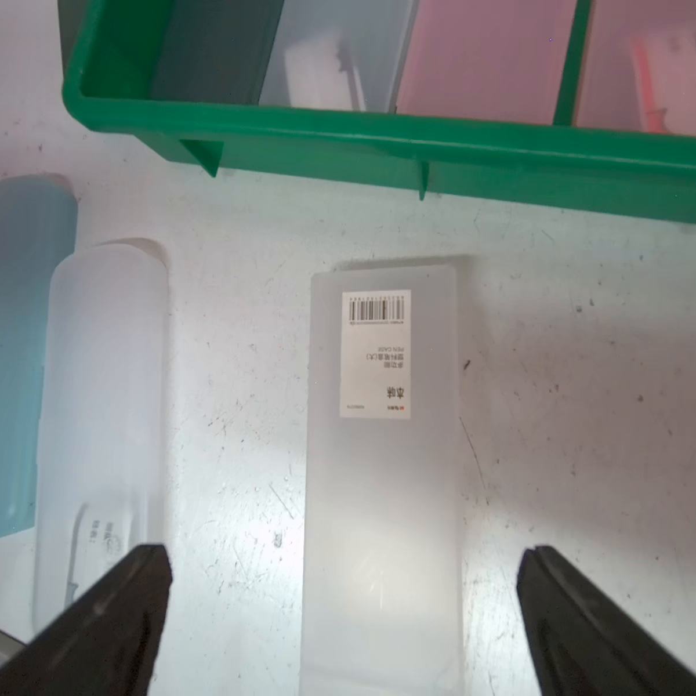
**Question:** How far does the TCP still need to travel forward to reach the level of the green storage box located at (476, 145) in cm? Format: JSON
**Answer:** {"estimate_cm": 10}

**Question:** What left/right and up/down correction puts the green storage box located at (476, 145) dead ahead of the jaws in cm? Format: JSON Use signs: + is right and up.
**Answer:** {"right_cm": 4, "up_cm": 9}

